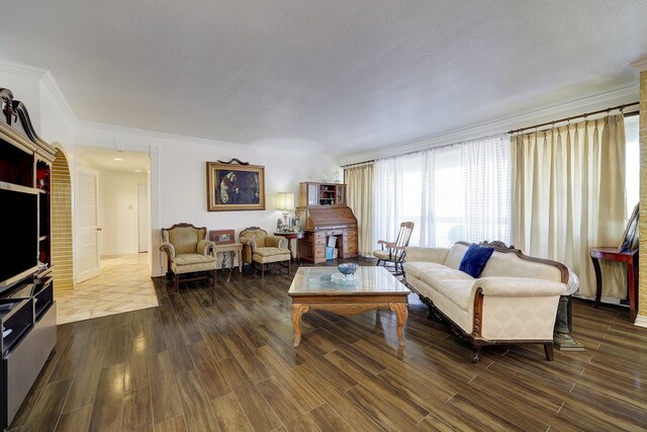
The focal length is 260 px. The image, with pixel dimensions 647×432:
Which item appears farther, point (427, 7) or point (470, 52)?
point (470, 52)

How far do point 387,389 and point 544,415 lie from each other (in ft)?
2.92

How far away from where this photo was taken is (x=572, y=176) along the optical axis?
338cm

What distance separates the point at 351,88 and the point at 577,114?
310 cm

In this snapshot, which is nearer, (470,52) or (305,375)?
(305,375)

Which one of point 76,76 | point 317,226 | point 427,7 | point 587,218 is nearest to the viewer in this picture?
point 427,7

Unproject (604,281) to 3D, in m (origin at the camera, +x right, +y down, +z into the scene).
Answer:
(3.48, 0.82, 3.18)

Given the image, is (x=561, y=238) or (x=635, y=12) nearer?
(x=635, y=12)

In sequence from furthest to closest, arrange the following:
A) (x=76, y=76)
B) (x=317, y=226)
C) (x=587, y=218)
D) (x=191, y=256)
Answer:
1. (x=317, y=226)
2. (x=191, y=256)
3. (x=587, y=218)
4. (x=76, y=76)

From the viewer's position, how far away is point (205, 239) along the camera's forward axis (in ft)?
16.4

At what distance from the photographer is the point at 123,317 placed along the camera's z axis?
294cm

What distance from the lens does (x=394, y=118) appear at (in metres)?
4.05

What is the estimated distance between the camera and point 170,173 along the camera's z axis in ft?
15.6

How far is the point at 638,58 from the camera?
2.47 metres

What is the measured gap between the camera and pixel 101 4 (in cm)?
175

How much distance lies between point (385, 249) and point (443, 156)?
2378mm

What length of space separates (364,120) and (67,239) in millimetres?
4871

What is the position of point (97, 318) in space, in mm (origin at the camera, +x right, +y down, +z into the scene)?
(-2573, 1163, 2912)

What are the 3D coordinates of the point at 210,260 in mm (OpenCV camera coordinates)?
(-1825, 720, 4141)

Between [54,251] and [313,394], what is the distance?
4.40 meters

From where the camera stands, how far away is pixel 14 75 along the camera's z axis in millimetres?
2523

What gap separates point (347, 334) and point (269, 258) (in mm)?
2486

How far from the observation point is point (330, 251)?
20.1 feet
